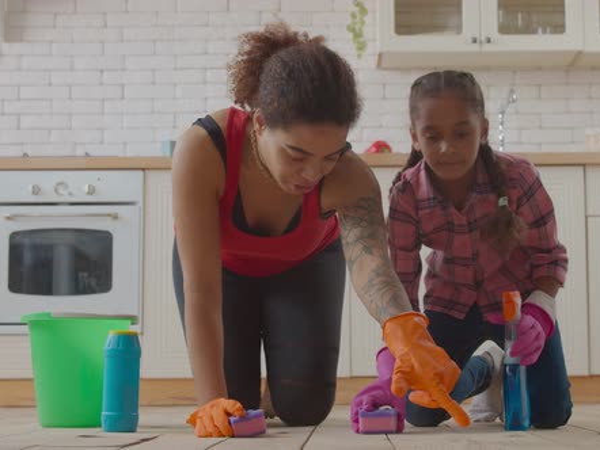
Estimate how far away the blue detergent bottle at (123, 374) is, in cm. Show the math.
Endpoints: (123, 330), (119, 432)
True span ≈ 19.7 cm
Span in the image = sqrt((123 - 119)^2 + (432 - 330)^2) = 102 px
Focal length ≈ 1010 px
Distance = focal length * true span / span in the image = 1010 * 19.7 / 102 = 195.1 cm
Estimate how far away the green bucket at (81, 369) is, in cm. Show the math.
Endpoints: (79, 314), (79, 427)
True span ≈ 24.6 cm
Span in the image = 427 - 314 = 113 px
Distance = focal length * true span / span in the image = 1010 * 24.6 / 113 = 219.9 cm
